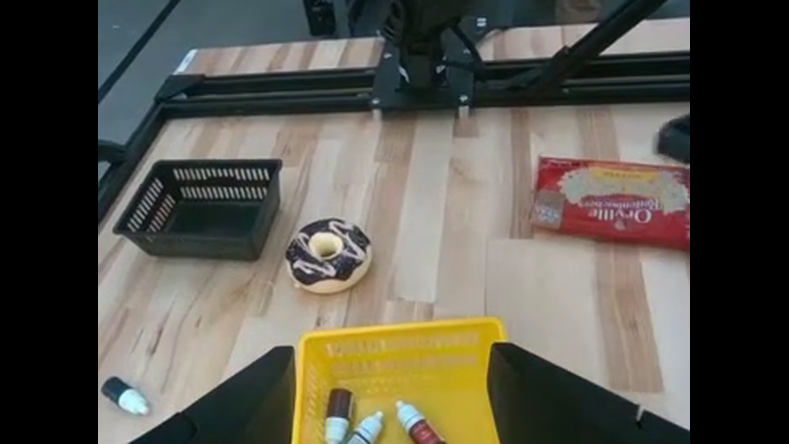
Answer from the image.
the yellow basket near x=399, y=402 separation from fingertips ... 316mm.
